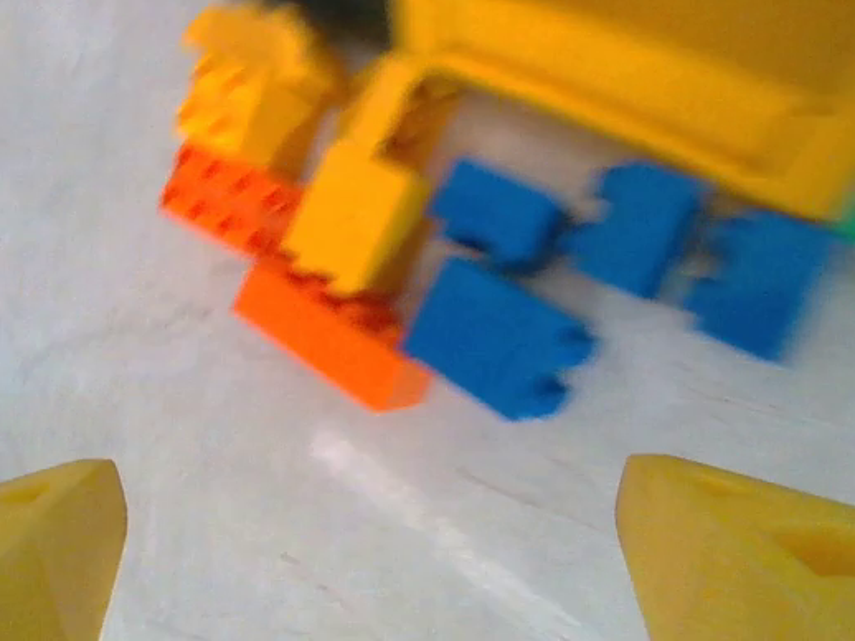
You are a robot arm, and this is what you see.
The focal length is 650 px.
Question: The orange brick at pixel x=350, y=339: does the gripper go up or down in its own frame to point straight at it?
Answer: It's down.

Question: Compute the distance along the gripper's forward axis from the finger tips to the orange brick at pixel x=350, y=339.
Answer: Still 9.4 cm.

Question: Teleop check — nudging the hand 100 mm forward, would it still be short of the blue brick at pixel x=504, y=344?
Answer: no

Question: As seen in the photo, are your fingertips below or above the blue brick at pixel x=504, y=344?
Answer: The fingertips appear below the blue brick at pixel x=504, y=344 in the photo.

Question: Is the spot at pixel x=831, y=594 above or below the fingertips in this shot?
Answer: In the shot, the spot at pixel x=831, y=594 is below the fingertips.

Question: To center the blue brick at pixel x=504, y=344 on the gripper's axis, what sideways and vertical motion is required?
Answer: Shift 3.6 cm to the right and 2.6 cm down.

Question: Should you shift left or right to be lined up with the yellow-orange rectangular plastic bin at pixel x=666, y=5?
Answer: The yellow-orange rectangular plastic bin at pixel x=666, y=5? right.

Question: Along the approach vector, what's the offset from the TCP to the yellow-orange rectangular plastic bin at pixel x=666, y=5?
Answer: 13.1 cm more.

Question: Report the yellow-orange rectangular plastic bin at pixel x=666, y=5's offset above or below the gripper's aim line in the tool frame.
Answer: It's 5.3 cm up in the gripper's frame.

